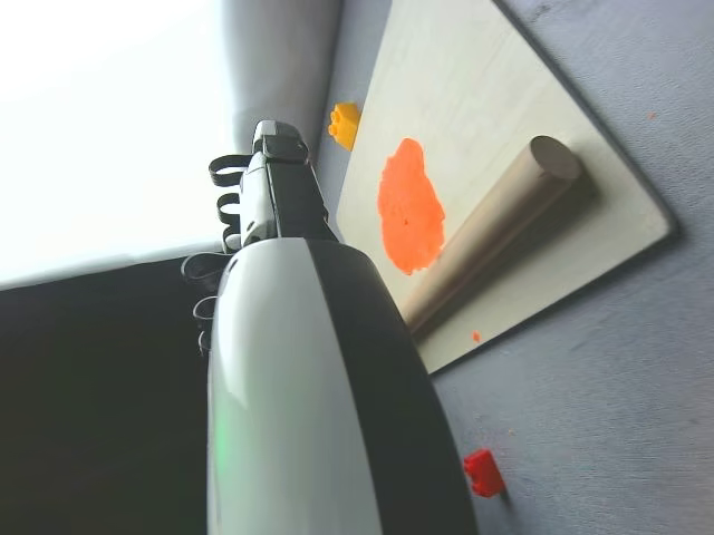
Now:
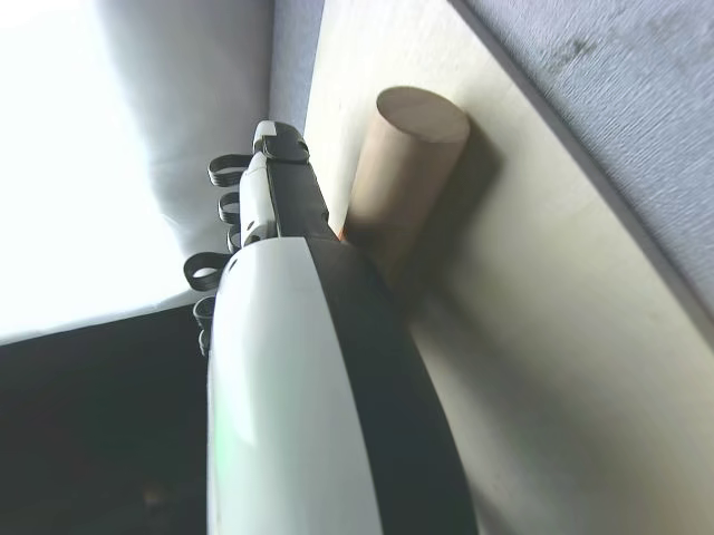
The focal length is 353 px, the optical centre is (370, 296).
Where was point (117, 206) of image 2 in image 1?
[204, 150]
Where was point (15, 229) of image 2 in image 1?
[124, 164]
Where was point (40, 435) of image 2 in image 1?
[115, 355]
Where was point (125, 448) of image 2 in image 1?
[185, 370]
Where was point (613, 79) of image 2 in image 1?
[563, 23]
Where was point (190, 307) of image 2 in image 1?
hidden
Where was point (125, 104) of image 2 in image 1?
[228, 63]
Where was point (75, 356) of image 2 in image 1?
[147, 287]
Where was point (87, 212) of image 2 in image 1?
[181, 153]
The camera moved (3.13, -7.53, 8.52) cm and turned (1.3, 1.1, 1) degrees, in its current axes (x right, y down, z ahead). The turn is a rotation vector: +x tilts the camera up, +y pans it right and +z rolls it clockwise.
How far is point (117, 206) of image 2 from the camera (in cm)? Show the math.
In image 1: (204, 150)
Lens distortion: too large to triangulate
Estimated depth ~ 32.1 cm
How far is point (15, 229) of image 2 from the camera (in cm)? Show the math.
In image 1: (124, 164)
Lens distortion: too large to triangulate
Estimated depth ~ 30.1 cm
